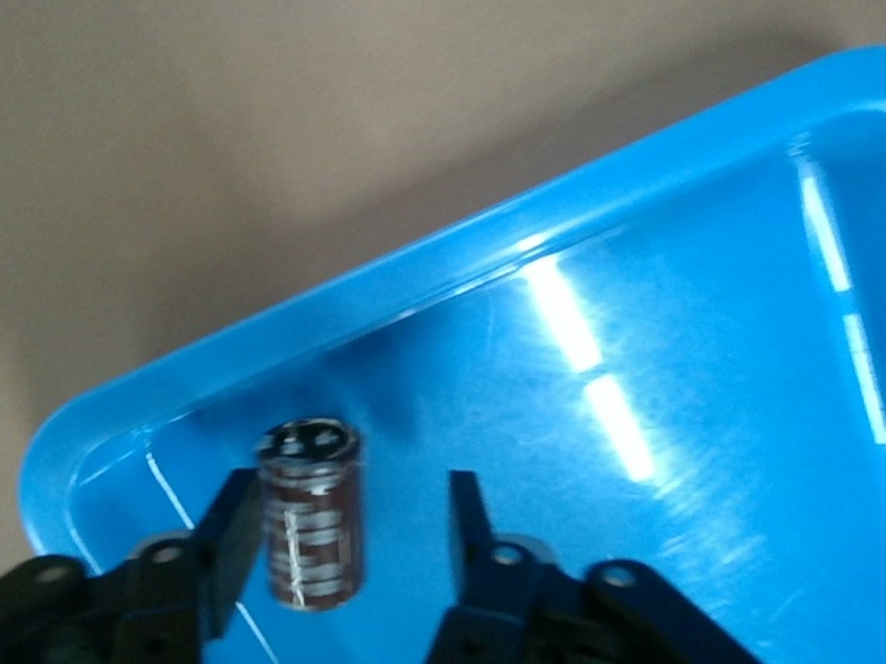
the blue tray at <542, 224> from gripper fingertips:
3.7 inches
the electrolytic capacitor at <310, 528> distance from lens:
5.7 inches
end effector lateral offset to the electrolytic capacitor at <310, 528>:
left: 0.3 inches
